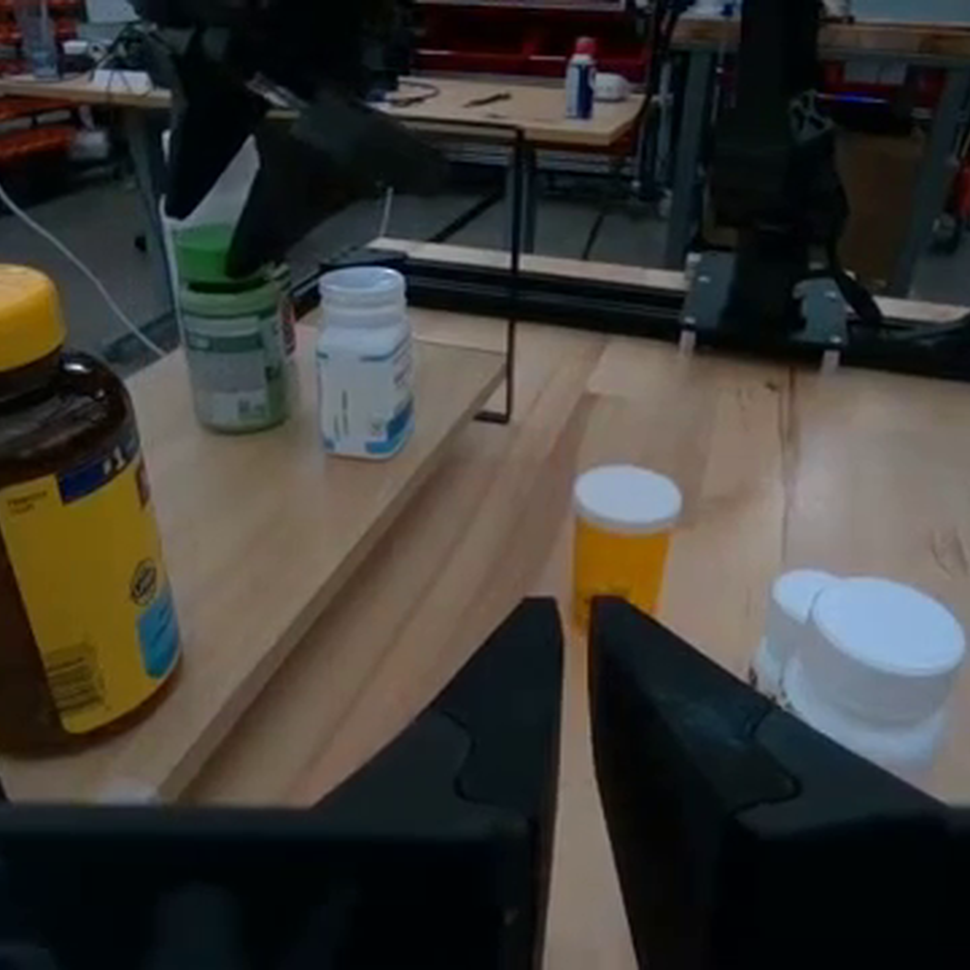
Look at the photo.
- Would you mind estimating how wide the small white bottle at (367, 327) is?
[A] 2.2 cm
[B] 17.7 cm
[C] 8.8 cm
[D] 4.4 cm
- D
